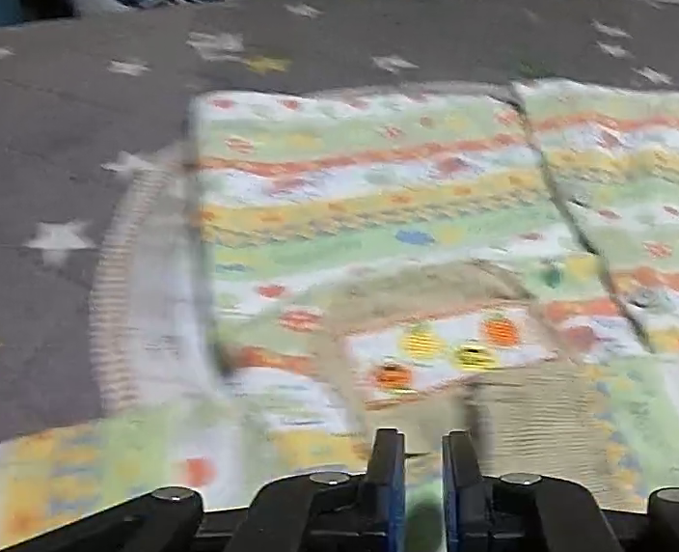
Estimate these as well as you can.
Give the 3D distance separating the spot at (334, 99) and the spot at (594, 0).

about 34.4 cm

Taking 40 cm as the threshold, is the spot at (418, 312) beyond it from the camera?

no

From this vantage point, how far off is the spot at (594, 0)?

about 57.3 cm

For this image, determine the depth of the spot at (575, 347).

about 22.9 cm

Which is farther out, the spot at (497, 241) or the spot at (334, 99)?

the spot at (334, 99)

